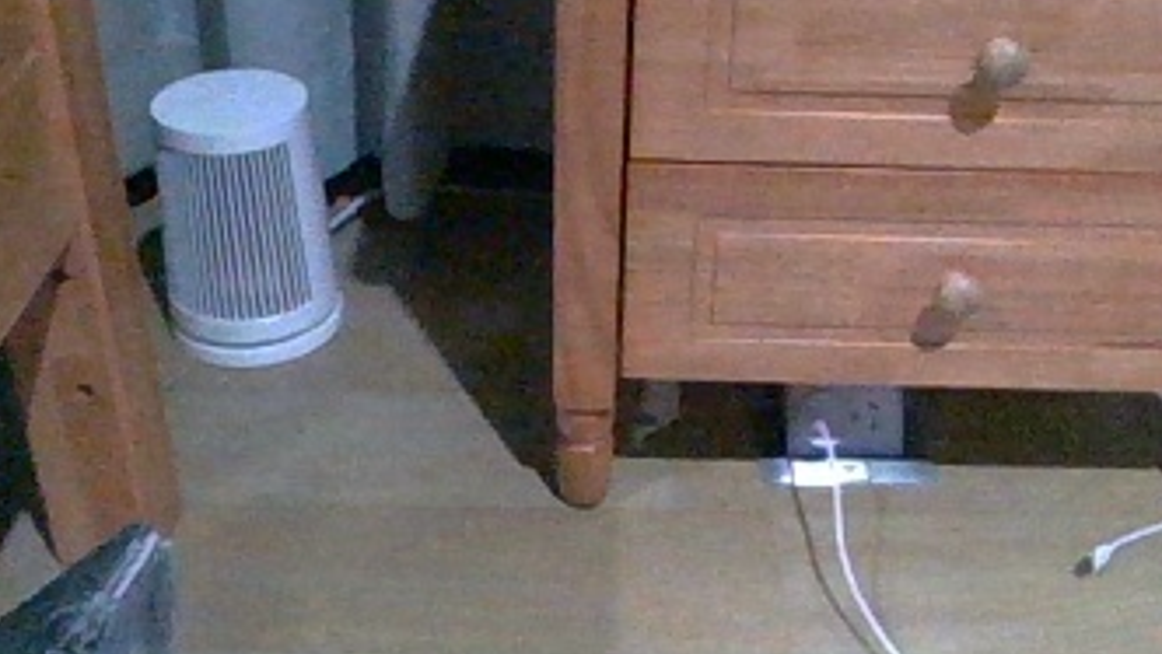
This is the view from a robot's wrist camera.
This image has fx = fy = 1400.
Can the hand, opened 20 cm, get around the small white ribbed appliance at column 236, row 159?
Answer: yes
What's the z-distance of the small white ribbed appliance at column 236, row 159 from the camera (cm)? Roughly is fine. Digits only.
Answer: 94
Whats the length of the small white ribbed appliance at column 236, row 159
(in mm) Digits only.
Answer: 216
